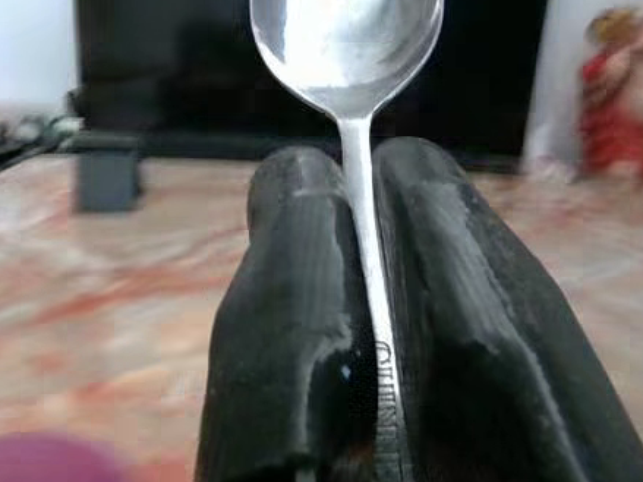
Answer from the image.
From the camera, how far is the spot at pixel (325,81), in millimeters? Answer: 119 mm from the camera.
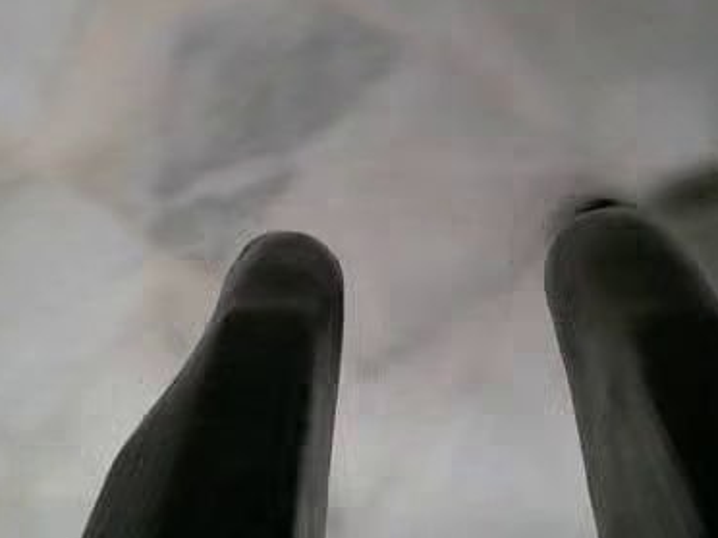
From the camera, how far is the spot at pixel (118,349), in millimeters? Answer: 693 mm from the camera.
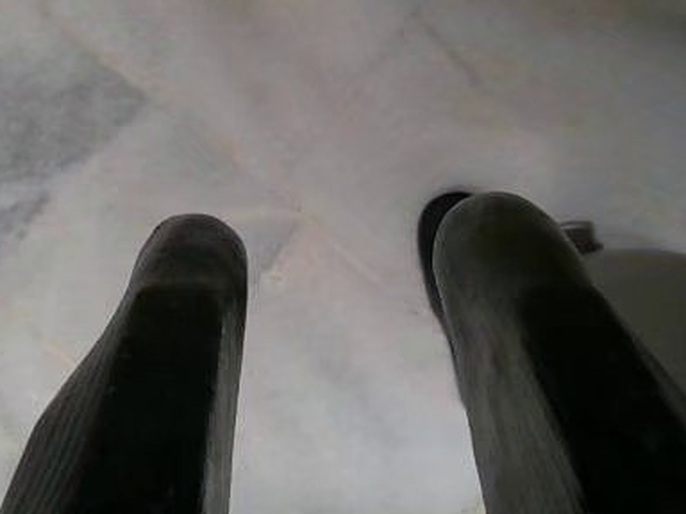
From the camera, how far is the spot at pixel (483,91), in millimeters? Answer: 607 mm from the camera.
